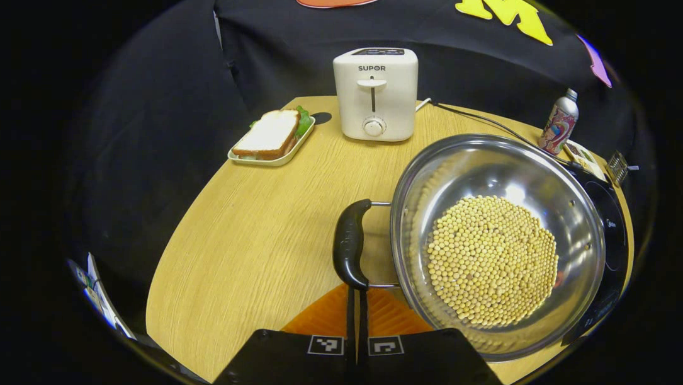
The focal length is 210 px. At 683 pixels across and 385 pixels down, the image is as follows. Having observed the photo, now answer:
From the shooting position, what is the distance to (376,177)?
259mm

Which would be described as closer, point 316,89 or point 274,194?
point 274,194

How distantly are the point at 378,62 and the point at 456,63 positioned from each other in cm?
37.6

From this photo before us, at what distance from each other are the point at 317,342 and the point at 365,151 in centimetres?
28.0

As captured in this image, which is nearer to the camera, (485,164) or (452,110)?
(485,164)

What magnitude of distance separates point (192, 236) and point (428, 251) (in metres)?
0.310

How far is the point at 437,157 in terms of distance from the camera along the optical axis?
0.183m

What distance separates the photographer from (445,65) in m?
0.387

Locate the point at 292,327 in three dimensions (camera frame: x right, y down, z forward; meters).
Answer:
(-0.028, 0.079, 0.081)

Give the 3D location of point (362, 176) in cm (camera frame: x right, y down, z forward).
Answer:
(2.8, -2.5, 26.4)

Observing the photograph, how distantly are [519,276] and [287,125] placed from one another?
1.318ft

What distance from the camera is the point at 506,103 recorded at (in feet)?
1.288

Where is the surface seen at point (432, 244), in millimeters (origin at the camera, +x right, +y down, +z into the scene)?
(89, 59, 179)

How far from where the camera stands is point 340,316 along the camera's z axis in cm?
9.3

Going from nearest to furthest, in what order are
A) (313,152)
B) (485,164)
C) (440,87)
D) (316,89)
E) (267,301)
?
(267,301) → (485,164) → (313,152) → (440,87) → (316,89)

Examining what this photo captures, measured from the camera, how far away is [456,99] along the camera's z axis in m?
0.456

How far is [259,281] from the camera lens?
0.182 m

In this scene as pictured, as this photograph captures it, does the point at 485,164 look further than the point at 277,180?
No

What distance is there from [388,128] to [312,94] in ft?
1.312

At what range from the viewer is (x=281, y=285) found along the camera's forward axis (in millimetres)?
178

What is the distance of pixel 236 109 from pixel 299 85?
0.751ft

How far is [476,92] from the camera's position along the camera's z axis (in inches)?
16.29

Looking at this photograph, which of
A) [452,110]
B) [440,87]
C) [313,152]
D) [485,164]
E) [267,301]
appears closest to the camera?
[267,301]
